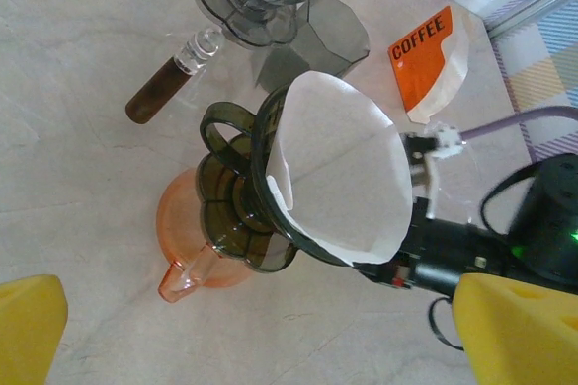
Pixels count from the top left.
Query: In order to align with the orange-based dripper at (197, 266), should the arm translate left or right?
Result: left
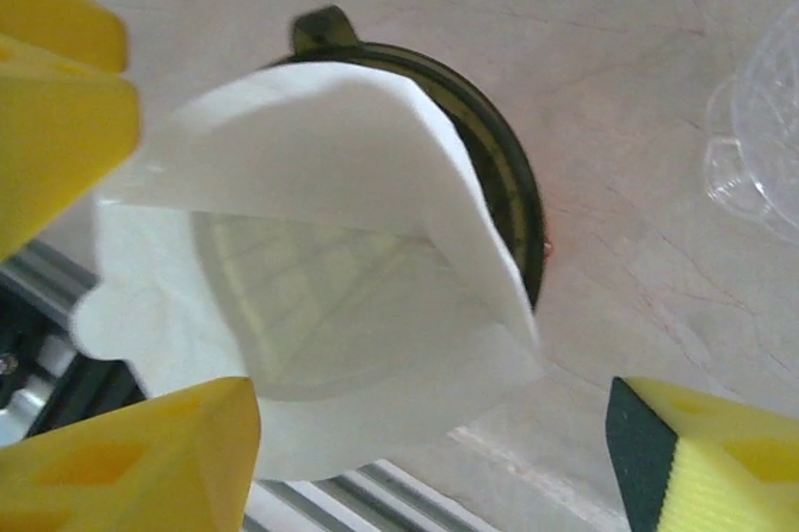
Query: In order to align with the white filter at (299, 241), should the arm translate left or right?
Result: left
